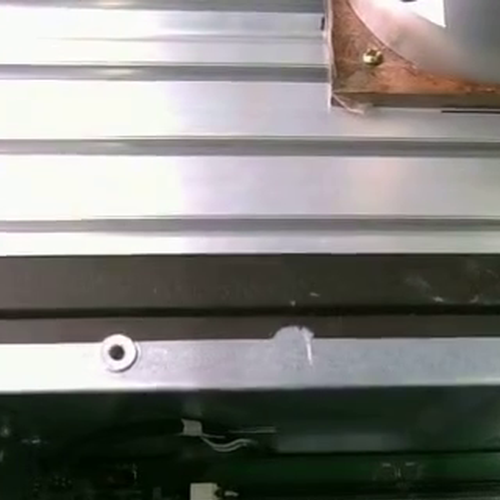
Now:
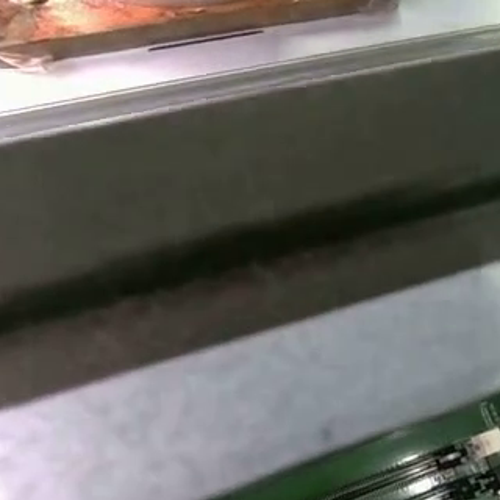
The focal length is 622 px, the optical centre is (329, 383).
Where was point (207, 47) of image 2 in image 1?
[486, 117]
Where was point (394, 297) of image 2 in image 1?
out of view
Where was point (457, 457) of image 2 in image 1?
out of view
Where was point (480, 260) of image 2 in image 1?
out of view
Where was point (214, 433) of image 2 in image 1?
out of view
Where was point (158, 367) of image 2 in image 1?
out of view
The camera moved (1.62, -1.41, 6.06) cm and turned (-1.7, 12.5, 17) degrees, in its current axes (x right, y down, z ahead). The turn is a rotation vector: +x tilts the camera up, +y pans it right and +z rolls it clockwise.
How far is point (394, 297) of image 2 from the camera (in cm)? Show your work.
Same point in image 1: out of view, so can't triangulate
Estimated depth ≈ 3.1 cm
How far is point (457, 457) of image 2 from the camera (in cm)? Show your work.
Same point in image 1: out of view, so can't triangulate
Estimated depth ≈ 18.3 cm
